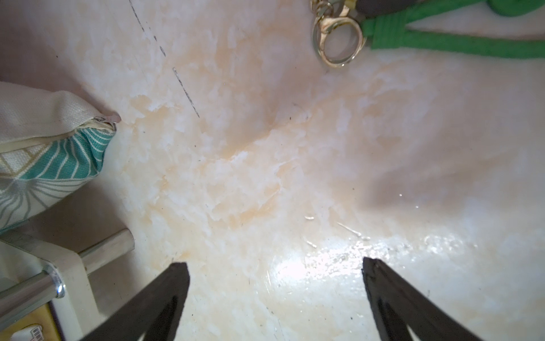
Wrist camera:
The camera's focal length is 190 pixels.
Estimate how far from the lens pixel [350, 241] is.
5.2 in, roughly.
How far away does the green strap near [389, 31] sit from the point where this was shot?
Roughly 3.7 in from the viewpoint.
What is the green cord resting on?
The green cord is resting on a shiny, cream-coloured marbled surface.
camera distance: pixel [394, 162] less than pixel [250, 257]? Answer yes or no.
yes
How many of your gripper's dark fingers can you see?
You can see two dark gripper fingers.
Give me the depth of pixel [457, 31].
Roughly 3.5 in.
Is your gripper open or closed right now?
Your gripper is open.
